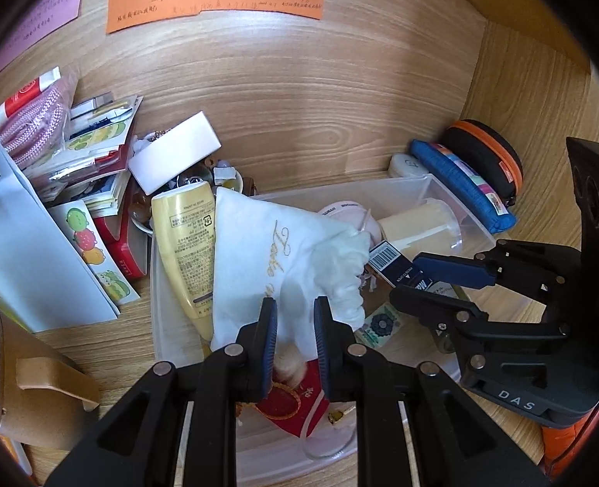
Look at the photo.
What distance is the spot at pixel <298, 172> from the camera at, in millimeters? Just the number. 301
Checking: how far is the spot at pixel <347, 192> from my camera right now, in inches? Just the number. 7.3
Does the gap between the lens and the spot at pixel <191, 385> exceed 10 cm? Nope.
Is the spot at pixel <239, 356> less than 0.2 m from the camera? Yep.
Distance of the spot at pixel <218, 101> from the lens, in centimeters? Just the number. 19.6
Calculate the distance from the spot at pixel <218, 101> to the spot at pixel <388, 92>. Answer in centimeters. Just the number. 22.0
